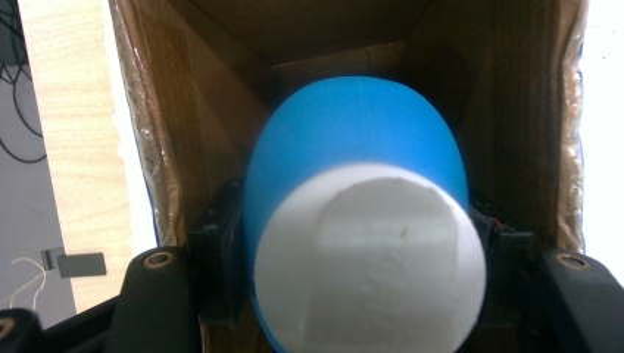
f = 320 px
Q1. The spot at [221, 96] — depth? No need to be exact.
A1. It's roughly 12cm from the lens.

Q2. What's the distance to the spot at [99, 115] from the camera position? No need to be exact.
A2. Depth: 27cm.

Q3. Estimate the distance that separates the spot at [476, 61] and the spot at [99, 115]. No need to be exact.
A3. About 29cm apart.

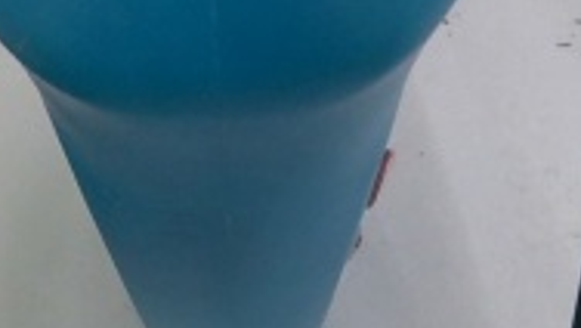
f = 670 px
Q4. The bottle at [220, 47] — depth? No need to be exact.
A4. It's roughly 5cm from the lens.

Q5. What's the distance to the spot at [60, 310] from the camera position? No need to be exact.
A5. Depth: 20cm.

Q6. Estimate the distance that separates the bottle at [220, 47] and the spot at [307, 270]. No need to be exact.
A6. About 5cm apart.

